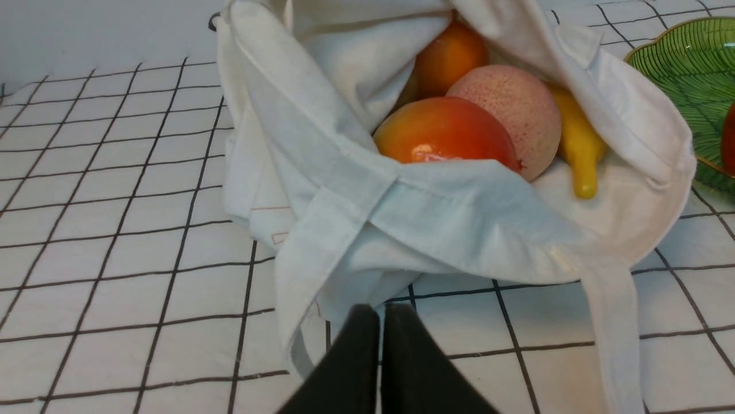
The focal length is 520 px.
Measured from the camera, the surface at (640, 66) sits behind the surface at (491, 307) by 13.2 centimetres.
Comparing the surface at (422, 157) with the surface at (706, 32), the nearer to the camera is the surface at (422, 157).
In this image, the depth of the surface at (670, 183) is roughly 26.5 centimetres.
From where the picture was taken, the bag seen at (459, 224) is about 21.1 centimetres away.
